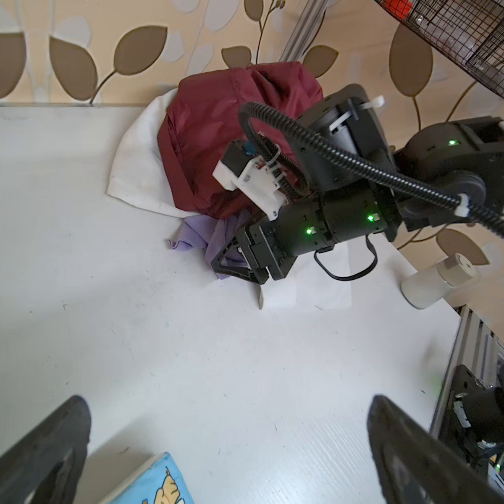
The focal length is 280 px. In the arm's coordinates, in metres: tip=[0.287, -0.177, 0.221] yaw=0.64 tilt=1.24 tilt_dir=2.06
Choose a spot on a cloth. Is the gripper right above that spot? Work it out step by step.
Cloth: at (198, 130)
Spot straight below the gripper: (141, 475)
Error right in the picture ~ -0.001 m
Error up in the picture ~ 0.384 m
Picture right, in the arm's axes = (cos(yaw), sin(yaw)) = (cos(0.64), sin(0.64)) = (0.802, 0.597)
Picture up, in the arm's axes = (-sin(yaw), cos(yaw)) = (-0.597, 0.802)
Move = error right * picture right + error up * picture up = -0.001 * (0.802, 0.597) + 0.384 * (-0.597, 0.802) = (-0.230, 0.307) m
New position = tip + move = (0.287, -0.177) + (-0.230, 0.307) = (0.057, 0.130) m
Length of the move = sqrt((-0.230)**2 + 0.307**2) = 0.384 m
Lined up (within 0.02 m)? 0.384 >= 0.02, so no
